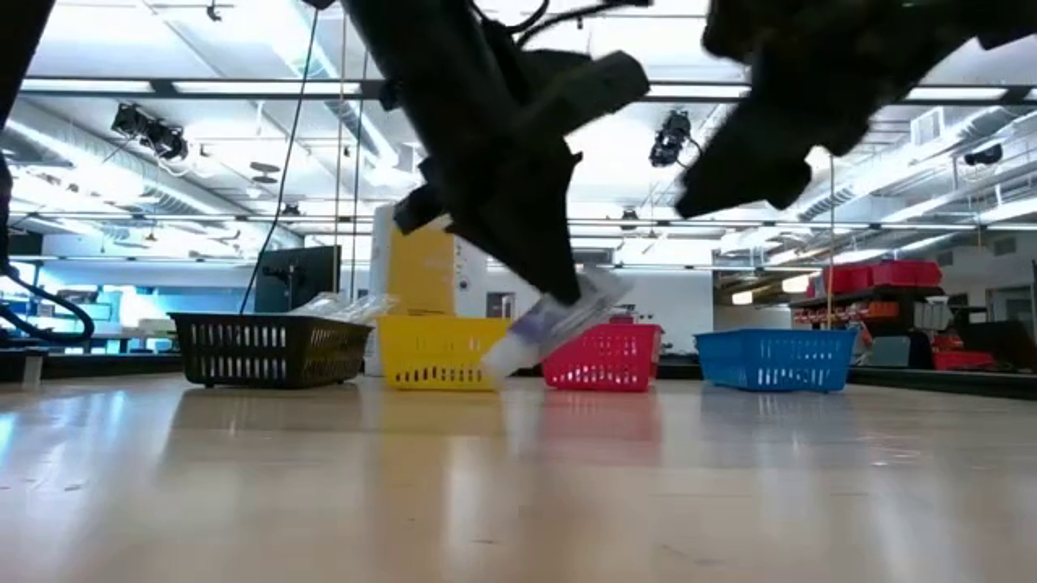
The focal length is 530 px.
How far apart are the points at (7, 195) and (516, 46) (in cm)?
39.8
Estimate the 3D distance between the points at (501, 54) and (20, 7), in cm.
35.4
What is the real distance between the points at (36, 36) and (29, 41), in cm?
0.6
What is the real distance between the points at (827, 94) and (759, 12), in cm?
7.5
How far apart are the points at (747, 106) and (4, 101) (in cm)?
49.5
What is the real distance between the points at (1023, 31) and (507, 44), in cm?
27.9
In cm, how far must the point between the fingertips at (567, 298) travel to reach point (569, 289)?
0.9
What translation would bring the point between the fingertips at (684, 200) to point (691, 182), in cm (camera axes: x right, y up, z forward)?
-0.3, 0.6, -1.9
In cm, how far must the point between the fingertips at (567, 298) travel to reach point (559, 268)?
2.2
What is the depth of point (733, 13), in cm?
29.3
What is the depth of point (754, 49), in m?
0.307
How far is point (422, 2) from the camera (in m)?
0.243
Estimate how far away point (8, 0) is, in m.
0.357
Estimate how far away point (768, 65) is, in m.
0.251
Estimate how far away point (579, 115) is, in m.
0.191
